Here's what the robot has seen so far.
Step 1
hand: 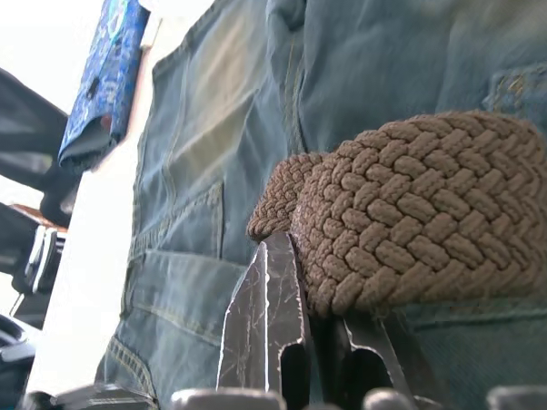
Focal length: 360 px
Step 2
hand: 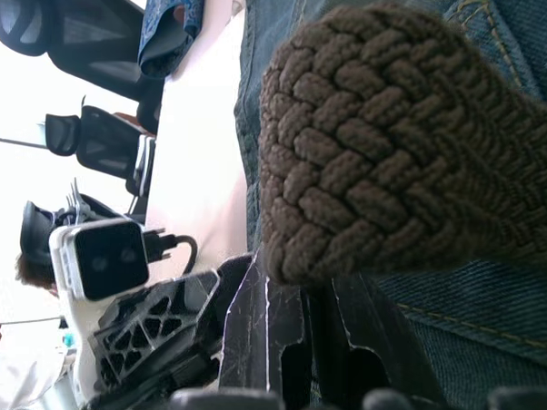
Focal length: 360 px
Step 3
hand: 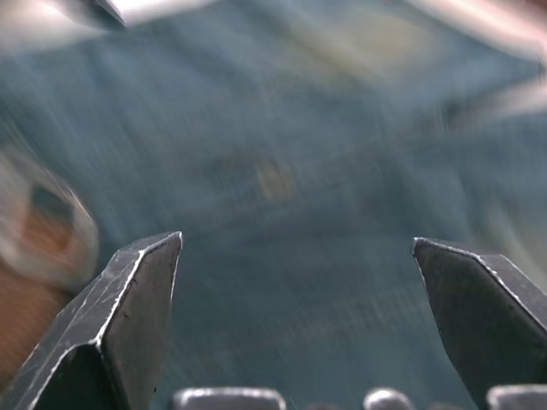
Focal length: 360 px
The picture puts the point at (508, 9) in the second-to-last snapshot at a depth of 98 millimeters.
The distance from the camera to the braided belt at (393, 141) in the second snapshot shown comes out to 59 millimeters.
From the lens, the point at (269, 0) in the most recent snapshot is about 303 millimeters away.
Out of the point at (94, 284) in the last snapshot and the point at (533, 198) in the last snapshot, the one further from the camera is the point at (533, 198) in the last snapshot.
